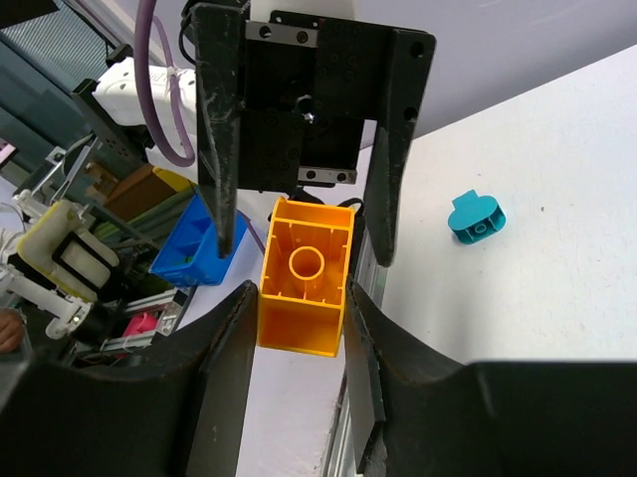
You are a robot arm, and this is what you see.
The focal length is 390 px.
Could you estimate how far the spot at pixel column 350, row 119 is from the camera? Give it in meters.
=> around 0.238 meters
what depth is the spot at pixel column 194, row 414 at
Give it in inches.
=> around 2.7 inches
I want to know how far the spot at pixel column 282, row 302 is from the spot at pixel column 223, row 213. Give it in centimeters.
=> around 5.9 centimeters
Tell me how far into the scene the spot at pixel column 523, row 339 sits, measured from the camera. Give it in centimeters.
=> around 38.3 centimeters
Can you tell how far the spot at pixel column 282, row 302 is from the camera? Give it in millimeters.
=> around 141 millimeters
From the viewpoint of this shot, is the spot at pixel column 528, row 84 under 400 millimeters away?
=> no
